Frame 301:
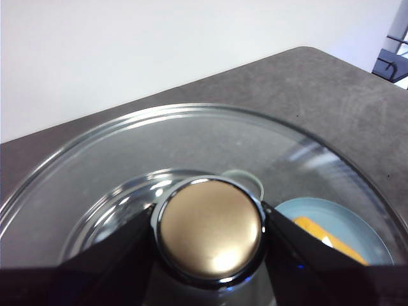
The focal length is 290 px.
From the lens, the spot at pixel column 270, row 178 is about 46cm away.
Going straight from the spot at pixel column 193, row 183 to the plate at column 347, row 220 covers 42cm.
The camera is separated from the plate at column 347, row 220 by 45cm.
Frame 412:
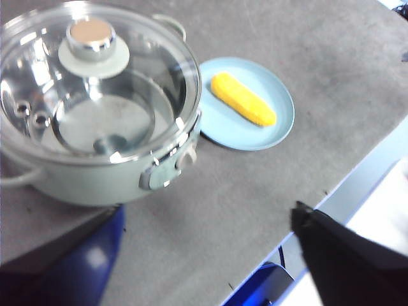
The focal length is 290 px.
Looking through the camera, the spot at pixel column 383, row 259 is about 8cm away.
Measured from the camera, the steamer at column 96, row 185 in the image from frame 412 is 31cm away.
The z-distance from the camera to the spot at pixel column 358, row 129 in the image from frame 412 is 56cm.
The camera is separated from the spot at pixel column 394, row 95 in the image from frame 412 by 62cm.
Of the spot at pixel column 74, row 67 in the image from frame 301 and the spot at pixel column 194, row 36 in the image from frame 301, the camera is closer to the spot at pixel column 74, row 67 in the image from frame 301.
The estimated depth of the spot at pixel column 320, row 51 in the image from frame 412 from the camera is 64cm.
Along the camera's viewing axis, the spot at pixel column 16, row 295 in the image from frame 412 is 7cm out.
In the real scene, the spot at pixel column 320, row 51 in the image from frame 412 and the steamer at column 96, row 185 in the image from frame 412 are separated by 56cm, point to point.
